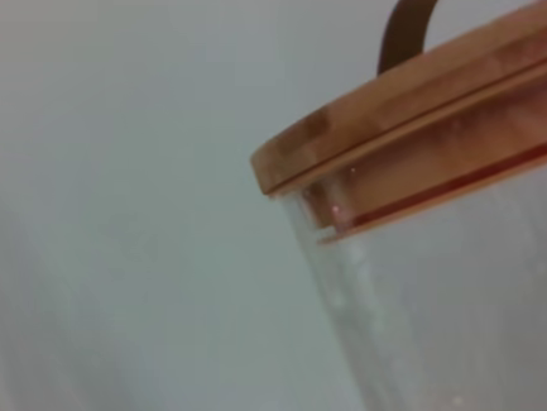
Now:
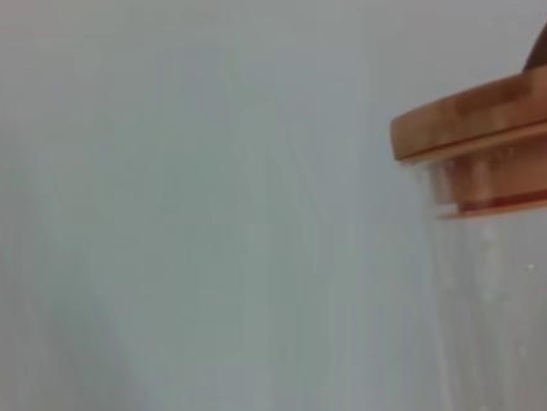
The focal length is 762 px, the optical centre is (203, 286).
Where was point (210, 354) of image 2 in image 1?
[224, 383]
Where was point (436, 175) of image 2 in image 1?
[300, 204]
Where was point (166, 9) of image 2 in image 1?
[111, 64]
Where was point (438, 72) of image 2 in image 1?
[364, 74]
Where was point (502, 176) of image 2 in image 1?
[344, 199]
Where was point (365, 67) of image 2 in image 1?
[298, 83]
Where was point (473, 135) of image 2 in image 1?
[300, 171]
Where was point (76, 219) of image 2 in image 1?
[77, 276]
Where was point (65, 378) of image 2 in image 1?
out of view
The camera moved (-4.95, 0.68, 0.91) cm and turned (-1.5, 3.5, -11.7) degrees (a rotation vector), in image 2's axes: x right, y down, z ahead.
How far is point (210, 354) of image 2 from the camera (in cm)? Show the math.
Same point in image 1: (224, 383)
Lens distortion: small
With the camera's turn undone = (224, 383) rotated by (1.5, -3.5, 11.7) degrees = (160, 361)
Shift in x = 160 - 210 = -50 px
Pixels from centre = 160 - 203 = -43 px
Depth = (focal length * move right - pixels from centre * move ahead) / shift = (762 * (-4.95) - (-43) * 0.91) / (-50) = (-3771.9 - (-39.13)) / (-50) = -3732.77 / (-50) = 74.7 cm
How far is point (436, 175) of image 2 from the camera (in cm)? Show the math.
Same point in image 1: (300, 204)
Lens distortion: small
With the camera's turn undone = (300, 204) rotated by (1.5, -3.5, 11.7) degrees = (270, 201)
Shift in x = 270 - 436 = -166 px
Pixels from centre = 270 - 203 = 67 px
Depth = (focal length * move right - pixels from centre * move ahead) / shift = (762 * (-4.95) - 67 * 0.91) / (-166) = (-3771.9 - 60.97) / (-166) = -3832.87 / (-166) = 23.1 cm
